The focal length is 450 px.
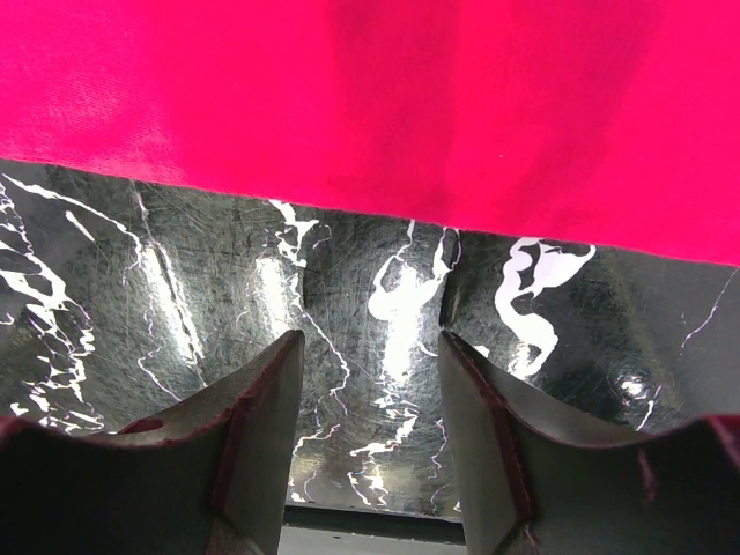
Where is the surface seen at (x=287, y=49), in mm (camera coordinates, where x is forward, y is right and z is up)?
(95, -18, 49)

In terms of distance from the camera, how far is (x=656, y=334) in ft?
0.480

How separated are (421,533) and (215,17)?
304 mm

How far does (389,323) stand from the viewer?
154 millimetres

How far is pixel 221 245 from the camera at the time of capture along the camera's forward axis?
13.6 centimetres

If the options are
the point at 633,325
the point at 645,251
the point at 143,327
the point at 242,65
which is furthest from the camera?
the point at 143,327

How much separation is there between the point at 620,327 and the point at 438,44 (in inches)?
4.17

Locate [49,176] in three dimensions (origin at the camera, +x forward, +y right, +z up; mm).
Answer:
(124, -90, 29)

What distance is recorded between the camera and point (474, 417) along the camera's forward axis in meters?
0.097

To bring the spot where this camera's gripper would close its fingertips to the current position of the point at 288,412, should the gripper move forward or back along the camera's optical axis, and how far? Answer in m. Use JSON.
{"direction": "back", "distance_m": 0.025}

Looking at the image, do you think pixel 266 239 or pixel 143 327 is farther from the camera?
pixel 143 327

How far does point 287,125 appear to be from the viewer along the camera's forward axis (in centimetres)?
10.6

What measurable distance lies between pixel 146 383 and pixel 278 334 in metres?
0.075

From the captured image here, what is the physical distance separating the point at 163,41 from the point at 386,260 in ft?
0.252

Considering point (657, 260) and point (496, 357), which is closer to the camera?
point (657, 260)

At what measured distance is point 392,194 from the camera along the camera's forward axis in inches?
4.58

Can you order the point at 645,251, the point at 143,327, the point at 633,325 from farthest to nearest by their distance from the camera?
1. the point at 143,327
2. the point at 633,325
3. the point at 645,251

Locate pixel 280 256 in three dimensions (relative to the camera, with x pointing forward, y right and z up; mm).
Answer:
(137, -28, 8)

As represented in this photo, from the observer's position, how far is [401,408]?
0.190 metres

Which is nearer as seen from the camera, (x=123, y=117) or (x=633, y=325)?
(x=123, y=117)

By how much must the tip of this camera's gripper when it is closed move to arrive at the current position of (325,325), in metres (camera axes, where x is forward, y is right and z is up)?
(0.008, -0.015, 0.004)

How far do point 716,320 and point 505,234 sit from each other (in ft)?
0.254

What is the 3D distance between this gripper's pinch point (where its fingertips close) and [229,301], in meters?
0.049

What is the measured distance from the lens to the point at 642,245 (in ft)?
0.393

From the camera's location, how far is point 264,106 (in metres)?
0.103

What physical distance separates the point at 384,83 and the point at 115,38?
0.191ft

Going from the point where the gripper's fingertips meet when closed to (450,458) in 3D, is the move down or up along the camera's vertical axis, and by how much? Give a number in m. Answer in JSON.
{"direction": "down", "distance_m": 0.065}
